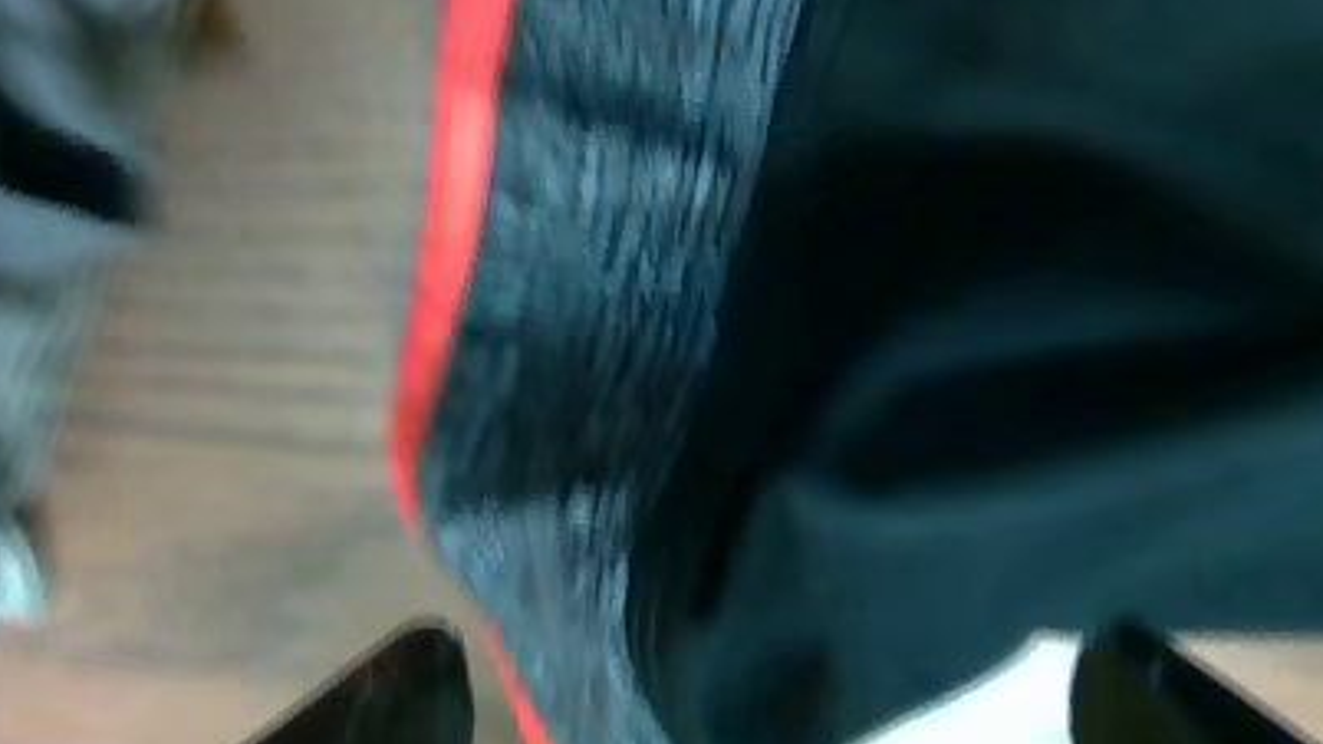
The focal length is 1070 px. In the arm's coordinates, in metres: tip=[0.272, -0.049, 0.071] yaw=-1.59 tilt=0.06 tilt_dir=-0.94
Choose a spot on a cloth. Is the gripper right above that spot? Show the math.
Cloth: at (1262, 314)
Spot straight below the gripper: (744, 301)
Offset right in the image ~ 0.085 m
Offset up in the image ~ -0.004 m
Image right, in the arm's axes = (cos(yaw), sin(yaw)) = (cos(-1.59), sin(-1.59)) = (-0.019, -1.000)
Image up, in the arm's axes = (-sin(yaw), cos(yaw)) = (1.000, -0.019)
Move = offset right * image right + offset up * image up = 0.085 * (-0.019, -1.000) + (-0.004) * (1.000, -0.019) = (-0.006, -0.085) m
New position = tip + move = (0.272, -0.049) + (-0.006, -0.085) = (0.266, -0.134) m
Length of the move = sqrt((-0.006)**2 + (-0.085)**2) = 0.085 m
Lined up (within 0.02 m)? 0.085 >= 0.02, so no
